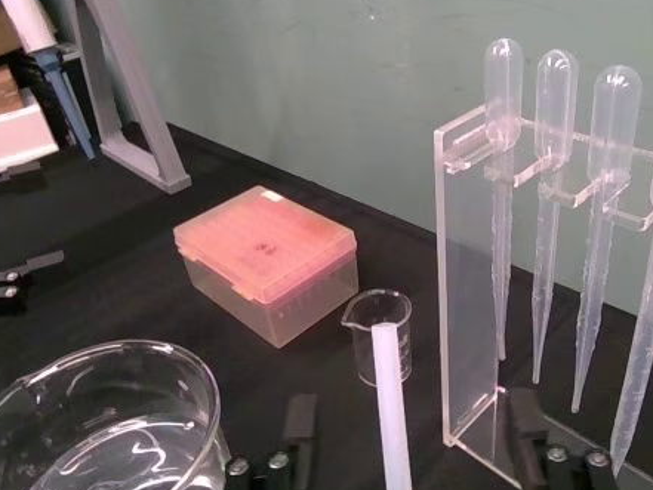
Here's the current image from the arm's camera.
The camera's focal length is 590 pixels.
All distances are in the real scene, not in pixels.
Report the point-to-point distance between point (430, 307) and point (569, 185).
231 mm
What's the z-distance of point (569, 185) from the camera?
196 mm
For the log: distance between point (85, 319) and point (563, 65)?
396 mm
